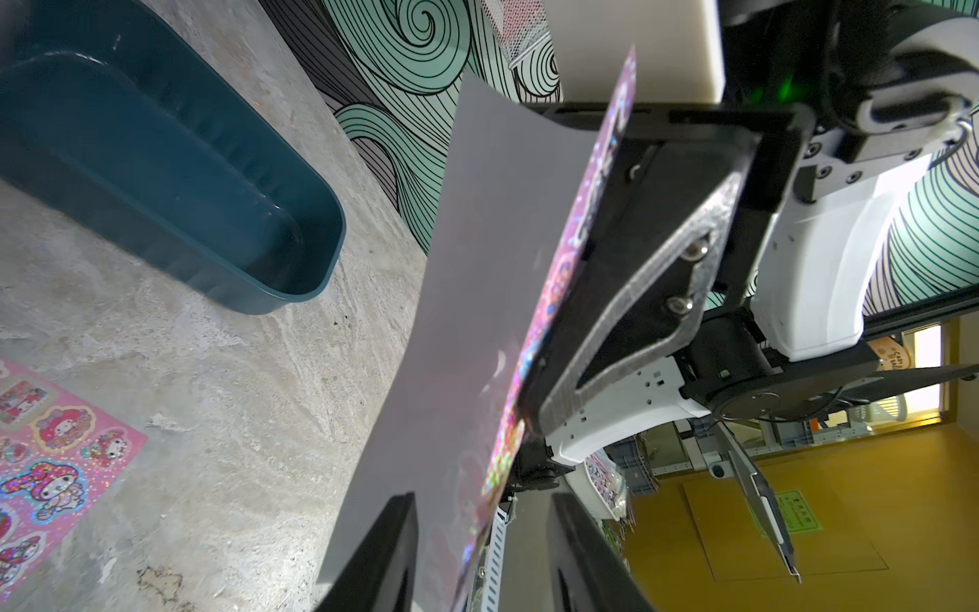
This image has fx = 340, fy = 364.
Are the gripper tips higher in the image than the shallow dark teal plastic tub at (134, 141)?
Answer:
No.
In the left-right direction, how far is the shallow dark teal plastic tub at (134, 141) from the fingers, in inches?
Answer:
About 11.5 in left.
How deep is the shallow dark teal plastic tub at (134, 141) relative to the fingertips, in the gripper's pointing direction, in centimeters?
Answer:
The shallow dark teal plastic tub at (134, 141): 25.4 cm.
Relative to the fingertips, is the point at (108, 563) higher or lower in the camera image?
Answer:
The point at (108, 563) is lower in the camera image.
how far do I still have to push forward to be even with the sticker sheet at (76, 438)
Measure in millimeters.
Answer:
89 mm forward.
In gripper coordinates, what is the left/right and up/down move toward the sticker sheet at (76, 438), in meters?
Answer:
To center the sticker sheet at (76, 438) on the tool axis, the gripper moves 0.243 m left and 0.067 m down.
